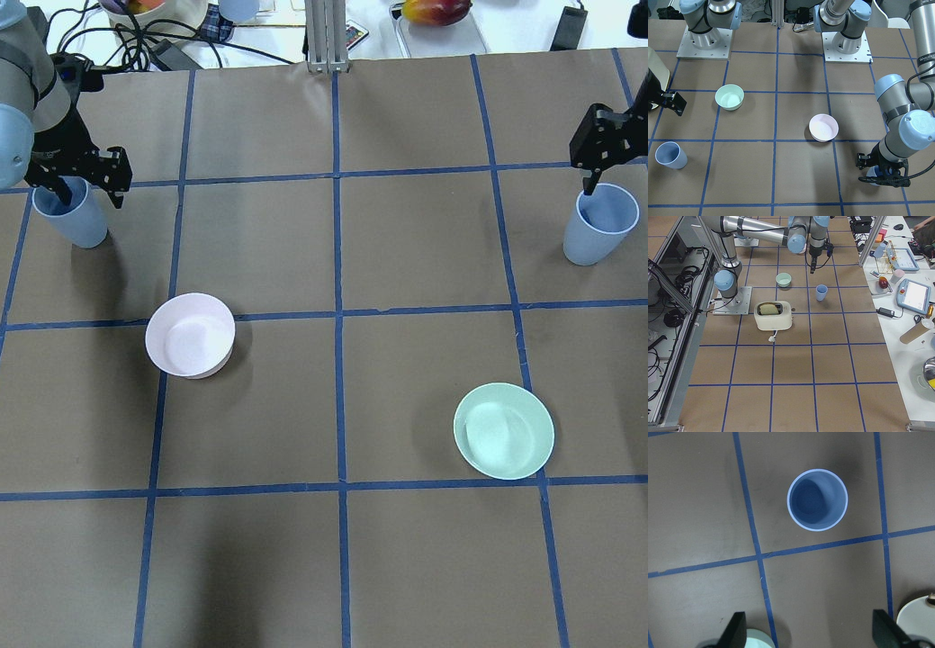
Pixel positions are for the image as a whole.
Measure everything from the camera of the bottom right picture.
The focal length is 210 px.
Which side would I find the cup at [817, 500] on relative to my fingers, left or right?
My answer: right.
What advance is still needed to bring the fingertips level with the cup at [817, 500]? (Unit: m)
About 0.215 meters along the axis.
